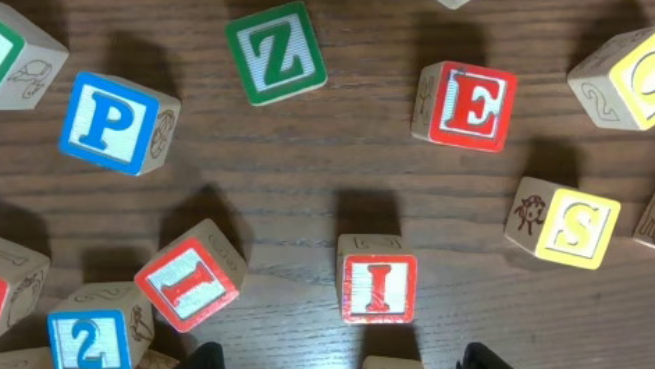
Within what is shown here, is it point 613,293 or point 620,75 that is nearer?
point 620,75

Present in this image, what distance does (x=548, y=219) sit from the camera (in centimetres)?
17.9

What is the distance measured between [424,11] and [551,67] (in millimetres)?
62

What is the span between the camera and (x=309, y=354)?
21.6cm

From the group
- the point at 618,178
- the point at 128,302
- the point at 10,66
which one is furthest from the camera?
the point at 618,178

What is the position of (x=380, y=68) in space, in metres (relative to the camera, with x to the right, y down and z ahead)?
(0.023, -0.049, 0.196)

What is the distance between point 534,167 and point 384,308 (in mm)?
96

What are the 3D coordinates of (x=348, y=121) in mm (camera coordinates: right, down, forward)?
(9, -27, 199)

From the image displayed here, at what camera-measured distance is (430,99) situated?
0.174 m

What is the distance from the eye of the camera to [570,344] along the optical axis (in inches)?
8.78

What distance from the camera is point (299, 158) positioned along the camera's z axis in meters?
0.200

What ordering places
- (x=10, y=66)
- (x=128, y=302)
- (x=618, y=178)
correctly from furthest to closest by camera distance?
(x=618, y=178) → (x=128, y=302) → (x=10, y=66)

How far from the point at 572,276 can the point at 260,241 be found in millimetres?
152

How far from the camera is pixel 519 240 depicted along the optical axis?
0.640 feet

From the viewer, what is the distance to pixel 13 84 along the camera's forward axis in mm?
166

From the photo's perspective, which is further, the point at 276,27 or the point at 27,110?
the point at 27,110

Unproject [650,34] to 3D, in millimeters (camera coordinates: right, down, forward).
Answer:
(123, -57, 171)

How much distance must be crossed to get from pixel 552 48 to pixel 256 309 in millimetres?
178

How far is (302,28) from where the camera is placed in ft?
0.533

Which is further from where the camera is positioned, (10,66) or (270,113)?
(270,113)

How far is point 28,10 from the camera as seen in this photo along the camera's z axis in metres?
0.184

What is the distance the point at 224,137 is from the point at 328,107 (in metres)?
0.047

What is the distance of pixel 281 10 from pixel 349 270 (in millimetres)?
100
